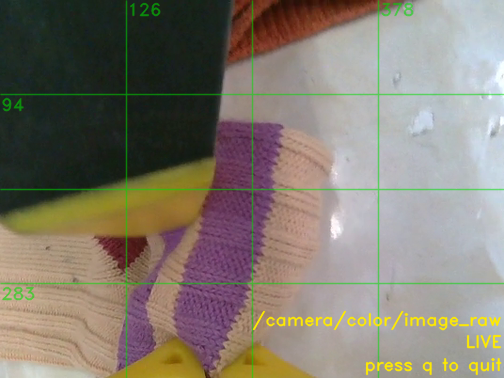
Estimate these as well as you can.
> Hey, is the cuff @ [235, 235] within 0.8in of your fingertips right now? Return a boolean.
false
